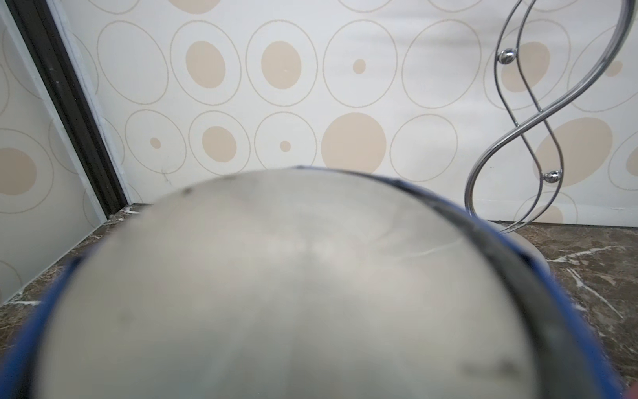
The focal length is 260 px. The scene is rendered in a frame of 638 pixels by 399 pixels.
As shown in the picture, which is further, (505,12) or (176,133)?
(176,133)

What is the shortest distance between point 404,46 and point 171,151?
1.298ft

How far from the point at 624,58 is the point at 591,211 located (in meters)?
0.22

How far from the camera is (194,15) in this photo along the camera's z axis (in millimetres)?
354

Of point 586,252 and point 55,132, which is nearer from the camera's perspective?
point 586,252

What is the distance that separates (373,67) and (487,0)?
5.90 inches

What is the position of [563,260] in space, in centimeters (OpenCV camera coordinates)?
(32.7, 7.6, 35.7)

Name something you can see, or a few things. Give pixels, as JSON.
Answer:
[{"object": "steel lid", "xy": [288, 293]}]

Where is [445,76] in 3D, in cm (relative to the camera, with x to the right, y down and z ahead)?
(17.6, -16.1, 37.3)

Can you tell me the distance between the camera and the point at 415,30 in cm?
35.0

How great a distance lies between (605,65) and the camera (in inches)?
9.08

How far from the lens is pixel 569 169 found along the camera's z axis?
1.387ft

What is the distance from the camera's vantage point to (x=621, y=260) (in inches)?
14.08

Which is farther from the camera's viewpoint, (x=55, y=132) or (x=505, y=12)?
(x=55, y=132)

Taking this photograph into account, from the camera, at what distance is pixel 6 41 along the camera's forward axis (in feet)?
1.09

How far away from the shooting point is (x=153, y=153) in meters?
0.45

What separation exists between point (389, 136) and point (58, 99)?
497 mm

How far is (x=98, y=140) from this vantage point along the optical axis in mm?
429
